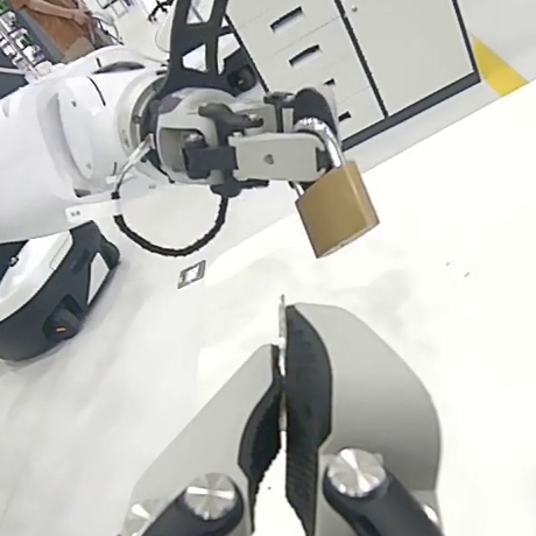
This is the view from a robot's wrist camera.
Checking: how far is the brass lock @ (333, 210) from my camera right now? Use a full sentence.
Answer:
Measured from the camera, the brass lock @ (333, 210) is 27.1 cm away.
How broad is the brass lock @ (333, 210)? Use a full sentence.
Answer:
The brass lock @ (333, 210) has a width of 3.5 cm.
